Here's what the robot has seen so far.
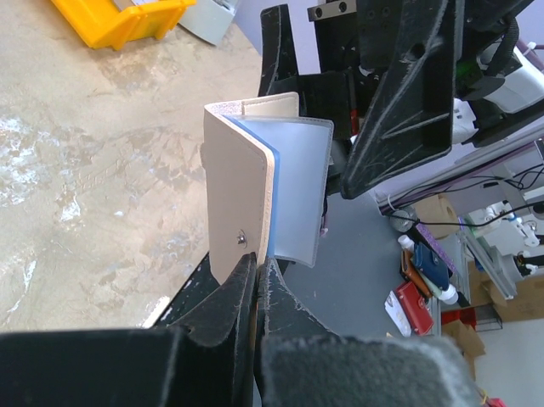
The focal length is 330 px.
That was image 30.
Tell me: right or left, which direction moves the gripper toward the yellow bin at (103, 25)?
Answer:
Left.
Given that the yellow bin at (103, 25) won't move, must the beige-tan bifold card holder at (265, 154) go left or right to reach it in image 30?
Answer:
Left.
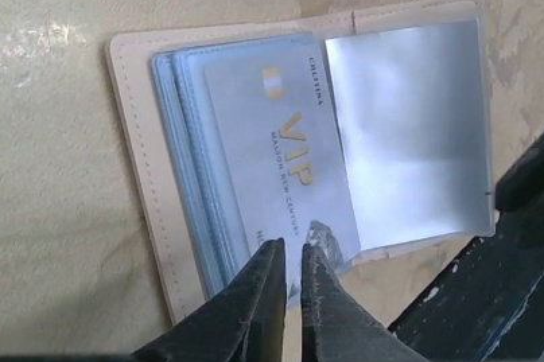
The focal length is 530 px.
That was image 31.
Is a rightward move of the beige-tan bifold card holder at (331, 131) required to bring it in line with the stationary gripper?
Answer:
No.
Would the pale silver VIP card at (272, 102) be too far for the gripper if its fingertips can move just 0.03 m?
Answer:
Yes.
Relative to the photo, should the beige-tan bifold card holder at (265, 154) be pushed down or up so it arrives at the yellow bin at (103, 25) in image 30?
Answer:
Up.
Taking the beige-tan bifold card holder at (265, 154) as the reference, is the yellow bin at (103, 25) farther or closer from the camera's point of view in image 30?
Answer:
Farther.
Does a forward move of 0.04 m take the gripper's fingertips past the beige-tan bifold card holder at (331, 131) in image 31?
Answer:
No.
